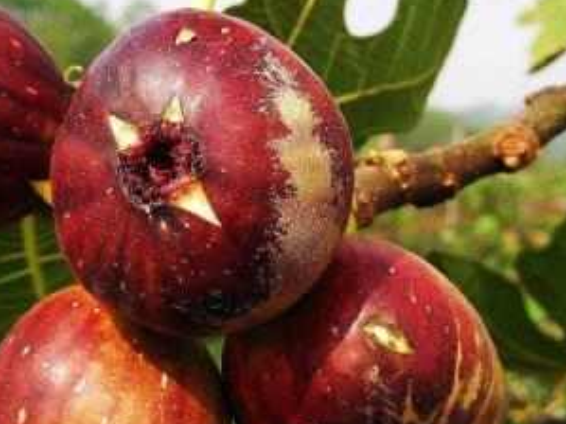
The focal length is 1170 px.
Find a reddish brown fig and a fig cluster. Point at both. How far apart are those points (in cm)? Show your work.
Reddish brown fig: pixel (201, 176), depth ≈ 19.6 cm
Fig cluster: pixel (163, 277), depth ≈ 20.0 cm
Difference in the image plane ≈ 1.8 cm
Depth difference = 20.0 - 19.6 = 0.4 cm
Straight-line distance = √(difference in the image plane² + depth difference²) = √(1.8² + 0.4²) = 1.8 cm
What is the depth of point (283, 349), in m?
0.217
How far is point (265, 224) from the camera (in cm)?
19.6
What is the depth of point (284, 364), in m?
0.215
